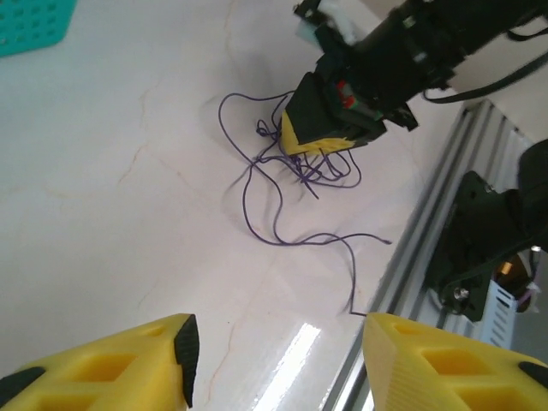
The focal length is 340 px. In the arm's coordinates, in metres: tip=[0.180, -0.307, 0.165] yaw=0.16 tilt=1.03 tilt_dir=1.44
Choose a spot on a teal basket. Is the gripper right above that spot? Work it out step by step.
Teal basket: pixel (32, 25)
Where the gripper would land: (179, 366)
Error right in the picture ≈ -0.136 m
Error up in the picture ≈ 0.206 m
Picture right, in the arm's axes = (cos(yaw), sin(yaw)) = (cos(0.16), sin(0.16)) = (0.987, 0.159)
Picture up, in the arm's axes = (-sin(yaw), cos(yaw)) = (-0.159, 0.987)
Move = error right × picture right + error up × picture up = -0.136 × (0.987, 0.159) + 0.206 × (-0.159, 0.987) = (-0.167, 0.182) m
Target = tip + move = (0.180, -0.307) + (-0.167, 0.182) = (0.013, -0.125) m
Distance to move = √((-0.167)² + 0.182²) = 0.247 m
Lined up (within 0.02 m)? 0.247 ≥ 0.02, so no
